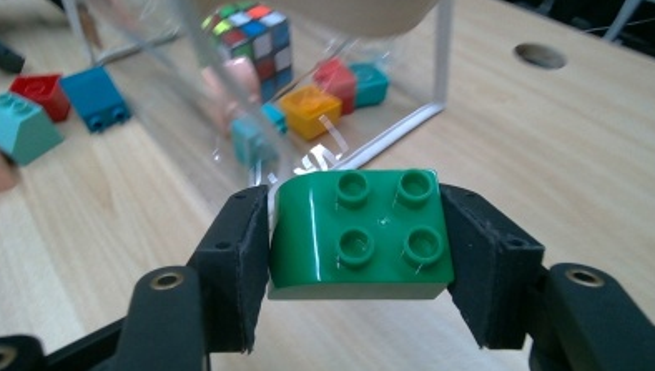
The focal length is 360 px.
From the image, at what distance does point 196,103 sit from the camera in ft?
0.956

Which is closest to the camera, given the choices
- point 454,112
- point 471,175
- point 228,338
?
point 228,338

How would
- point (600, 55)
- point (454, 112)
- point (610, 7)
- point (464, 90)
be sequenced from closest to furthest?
point (454, 112) < point (464, 90) < point (600, 55) < point (610, 7)

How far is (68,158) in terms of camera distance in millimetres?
246

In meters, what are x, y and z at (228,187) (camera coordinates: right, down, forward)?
(-0.065, 0.001, 0.237)

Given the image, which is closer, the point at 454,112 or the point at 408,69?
the point at 454,112

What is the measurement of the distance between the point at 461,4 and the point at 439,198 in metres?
0.429

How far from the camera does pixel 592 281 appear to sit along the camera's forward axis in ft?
0.208

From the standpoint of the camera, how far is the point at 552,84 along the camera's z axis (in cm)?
33.5

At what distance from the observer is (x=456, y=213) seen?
0.280 feet

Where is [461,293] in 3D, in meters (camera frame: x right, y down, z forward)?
(0.031, 0.025, 0.083)

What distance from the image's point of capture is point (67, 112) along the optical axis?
0.891ft

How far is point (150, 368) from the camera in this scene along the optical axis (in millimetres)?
46

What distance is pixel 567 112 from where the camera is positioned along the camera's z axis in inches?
12.11

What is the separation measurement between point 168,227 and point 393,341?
0.143 metres

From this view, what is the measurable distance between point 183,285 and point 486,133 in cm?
27.3

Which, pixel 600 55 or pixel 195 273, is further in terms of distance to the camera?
pixel 600 55

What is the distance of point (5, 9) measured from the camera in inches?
15.01

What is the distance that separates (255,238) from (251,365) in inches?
4.63

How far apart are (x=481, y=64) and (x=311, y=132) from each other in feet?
0.653

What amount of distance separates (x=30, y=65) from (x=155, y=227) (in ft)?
0.765

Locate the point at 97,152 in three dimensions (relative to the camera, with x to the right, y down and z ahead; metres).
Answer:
(-0.163, -0.024, 0.252)

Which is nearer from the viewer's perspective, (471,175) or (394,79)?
(471,175)
